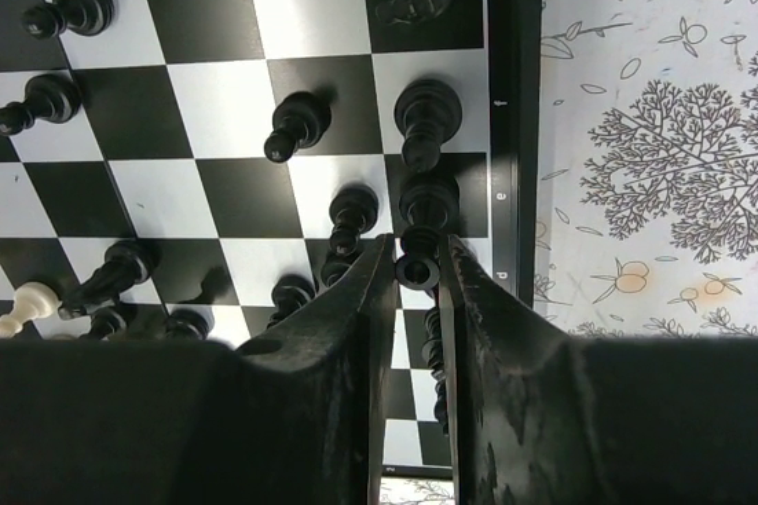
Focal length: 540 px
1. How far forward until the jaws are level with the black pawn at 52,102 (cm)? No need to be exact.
4 centimeters
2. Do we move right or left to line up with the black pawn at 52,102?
left
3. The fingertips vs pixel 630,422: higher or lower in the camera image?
higher
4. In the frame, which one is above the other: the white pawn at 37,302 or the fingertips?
the fingertips
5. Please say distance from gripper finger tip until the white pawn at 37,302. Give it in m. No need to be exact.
0.16 meters
